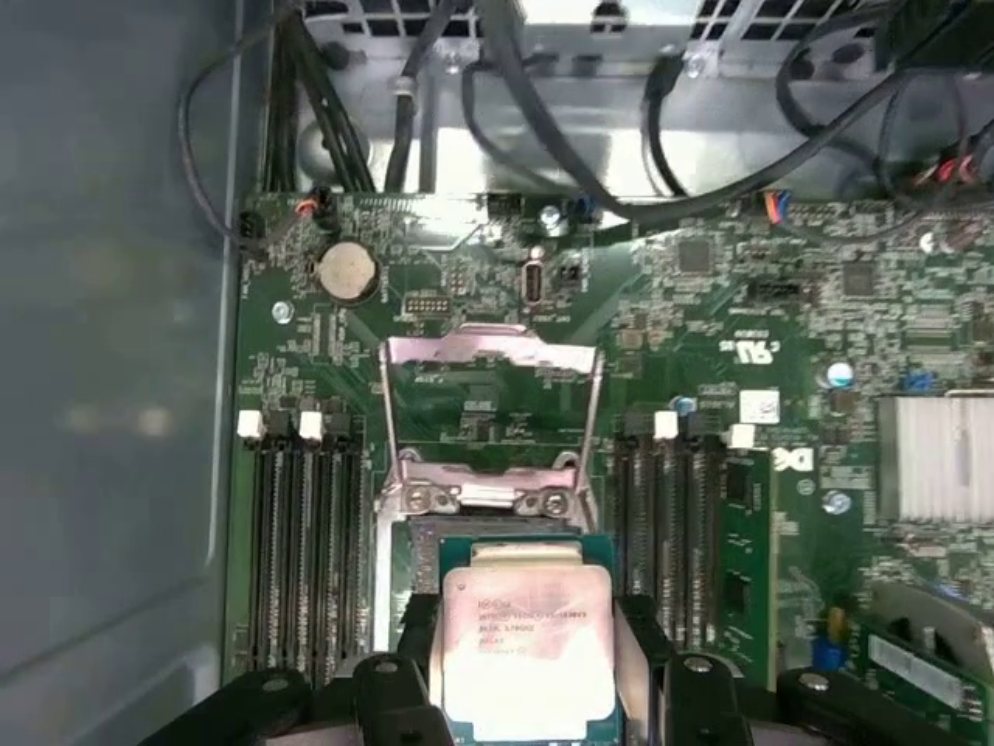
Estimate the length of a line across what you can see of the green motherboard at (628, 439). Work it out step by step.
True size ≈ 22.0 cm
Edge pixels: (237, 438), (889, 440)
Size in pixels = √((889 − 237)² + (440 − 438)²) = 652 px
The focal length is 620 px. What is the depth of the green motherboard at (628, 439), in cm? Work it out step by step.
Distance = focal length × true size / size in pixels = 620 × 22.0 / 652 = 20.9 cm
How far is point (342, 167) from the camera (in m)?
0.233
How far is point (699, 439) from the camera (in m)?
0.203
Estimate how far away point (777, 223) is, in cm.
20.2
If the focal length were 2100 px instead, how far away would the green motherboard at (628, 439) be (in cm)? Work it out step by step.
Distance = focal length × true size / size in pixels = 2100 × 22.0 / 652 = 70.9 cm
